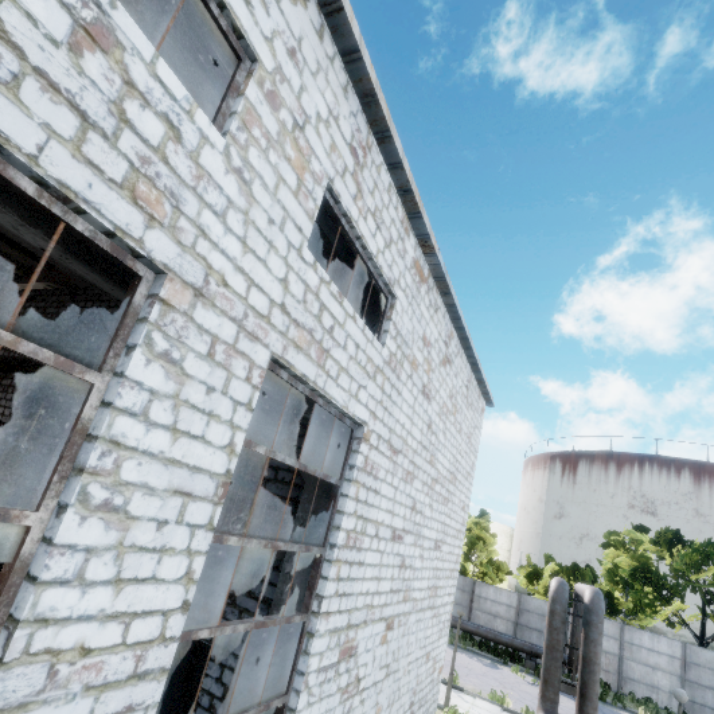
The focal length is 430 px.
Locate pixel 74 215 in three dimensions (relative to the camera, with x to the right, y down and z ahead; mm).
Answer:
(-2034, -1004, 3056)

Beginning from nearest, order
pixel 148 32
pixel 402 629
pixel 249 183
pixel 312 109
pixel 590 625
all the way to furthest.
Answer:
pixel 249 183 < pixel 312 109 < pixel 148 32 < pixel 402 629 < pixel 590 625

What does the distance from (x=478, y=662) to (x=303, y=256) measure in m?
26.0

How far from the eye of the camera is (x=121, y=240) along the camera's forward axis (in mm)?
3258

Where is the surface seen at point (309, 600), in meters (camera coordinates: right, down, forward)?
(-0.73, 3.72, 6.30)

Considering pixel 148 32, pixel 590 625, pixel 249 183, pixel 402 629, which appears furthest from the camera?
pixel 590 625

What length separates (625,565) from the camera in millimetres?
28729

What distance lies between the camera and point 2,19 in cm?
253

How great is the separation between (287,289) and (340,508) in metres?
3.73

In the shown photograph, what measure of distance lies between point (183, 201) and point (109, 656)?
3820mm

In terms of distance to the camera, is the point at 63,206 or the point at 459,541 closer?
the point at 63,206

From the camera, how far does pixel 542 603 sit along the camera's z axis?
27.8 meters

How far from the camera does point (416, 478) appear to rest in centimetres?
998

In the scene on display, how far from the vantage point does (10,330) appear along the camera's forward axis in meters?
15.5

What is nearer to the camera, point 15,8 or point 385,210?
point 15,8

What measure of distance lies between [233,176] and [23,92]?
183 centimetres

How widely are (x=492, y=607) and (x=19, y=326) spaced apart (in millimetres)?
31133

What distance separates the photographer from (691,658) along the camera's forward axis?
2413 centimetres

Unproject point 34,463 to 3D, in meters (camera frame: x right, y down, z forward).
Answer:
(-8.86, 2.93, 11.18)

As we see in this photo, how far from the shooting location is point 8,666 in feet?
8.49

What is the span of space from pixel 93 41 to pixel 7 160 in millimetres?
1069

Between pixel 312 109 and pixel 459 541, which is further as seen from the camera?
pixel 459 541

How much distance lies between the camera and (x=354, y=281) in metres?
9.87
